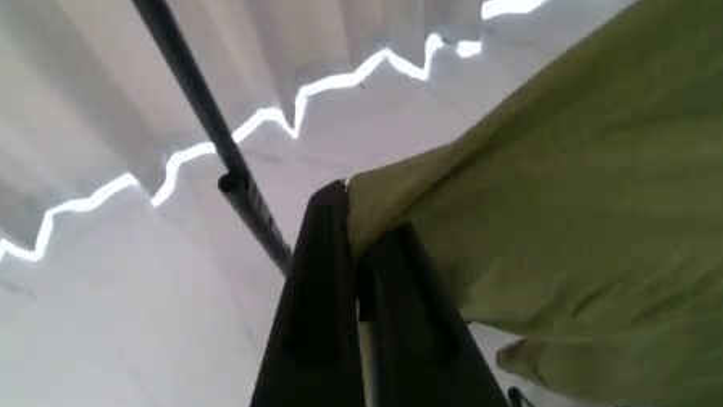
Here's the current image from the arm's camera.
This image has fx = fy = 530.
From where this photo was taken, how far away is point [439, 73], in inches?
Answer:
58.6 inches
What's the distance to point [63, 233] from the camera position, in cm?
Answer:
135.4 centimeters
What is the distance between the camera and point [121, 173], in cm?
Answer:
135.9 centimeters
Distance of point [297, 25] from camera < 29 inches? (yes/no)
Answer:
no
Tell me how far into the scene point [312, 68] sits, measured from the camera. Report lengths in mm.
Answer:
1413 millimeters
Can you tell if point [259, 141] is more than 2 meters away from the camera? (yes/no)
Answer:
no
